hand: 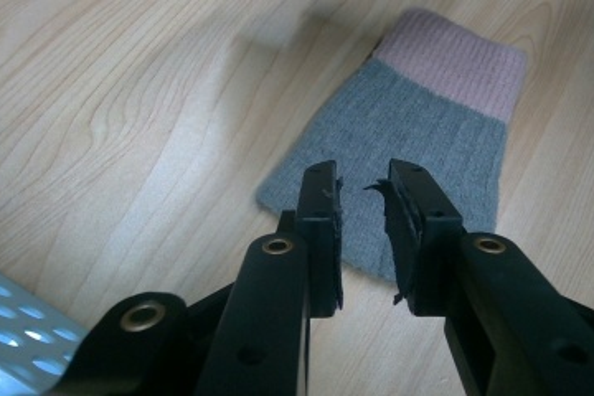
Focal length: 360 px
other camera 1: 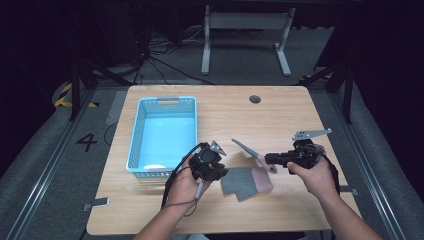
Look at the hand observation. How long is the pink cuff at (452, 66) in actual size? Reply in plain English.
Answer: That's around 88 millimeters.
